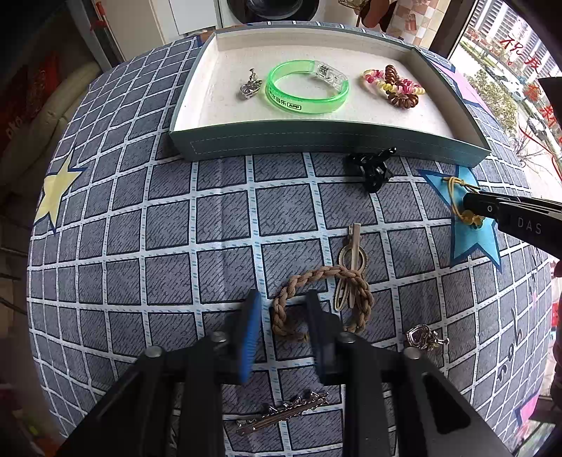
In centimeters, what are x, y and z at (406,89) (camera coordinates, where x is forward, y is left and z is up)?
(15.4, -12.5, 15.4)

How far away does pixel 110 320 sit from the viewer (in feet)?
0.392

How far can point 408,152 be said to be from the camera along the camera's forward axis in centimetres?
14.9

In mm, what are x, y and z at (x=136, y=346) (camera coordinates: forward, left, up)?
(116, 106, -76)

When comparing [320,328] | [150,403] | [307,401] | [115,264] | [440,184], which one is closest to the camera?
[150,403]

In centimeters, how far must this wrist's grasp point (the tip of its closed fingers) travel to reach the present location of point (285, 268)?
1.8

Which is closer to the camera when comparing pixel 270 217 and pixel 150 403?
pixel 150 403

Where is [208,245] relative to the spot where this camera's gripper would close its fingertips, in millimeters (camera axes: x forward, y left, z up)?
(5, 48, 31)

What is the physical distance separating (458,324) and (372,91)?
0.236 metres

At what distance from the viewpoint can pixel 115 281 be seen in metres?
0.128

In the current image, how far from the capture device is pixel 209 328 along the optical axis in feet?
0.397

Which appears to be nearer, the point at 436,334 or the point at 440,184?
the point at 436,334

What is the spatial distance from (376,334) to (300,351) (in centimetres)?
5.0

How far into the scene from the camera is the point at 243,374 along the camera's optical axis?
0.215 ft

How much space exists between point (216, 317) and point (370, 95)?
0.241m

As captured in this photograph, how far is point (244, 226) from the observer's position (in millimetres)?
139

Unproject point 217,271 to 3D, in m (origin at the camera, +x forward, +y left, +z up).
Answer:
(0.132, 0.042, -0.020)

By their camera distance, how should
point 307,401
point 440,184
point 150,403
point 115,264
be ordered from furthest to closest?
point 440,184 > point 115,264 > point 307,401 > point 150,403

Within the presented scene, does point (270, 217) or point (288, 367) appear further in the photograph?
point (270, 217)

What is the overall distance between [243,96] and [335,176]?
119 mm

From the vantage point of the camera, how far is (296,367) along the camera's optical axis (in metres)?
0.116

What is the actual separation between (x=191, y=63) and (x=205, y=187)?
8.46 inches

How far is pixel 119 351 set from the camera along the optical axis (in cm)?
11.3

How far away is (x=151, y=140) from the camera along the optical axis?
16.0 centimetres

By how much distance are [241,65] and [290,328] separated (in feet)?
0.882

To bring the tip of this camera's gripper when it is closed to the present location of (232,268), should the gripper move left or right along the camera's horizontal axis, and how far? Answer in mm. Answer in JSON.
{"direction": "left", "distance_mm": 32}

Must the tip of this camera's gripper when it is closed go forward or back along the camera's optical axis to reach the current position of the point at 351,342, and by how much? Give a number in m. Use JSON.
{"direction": "back", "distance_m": 0.056}
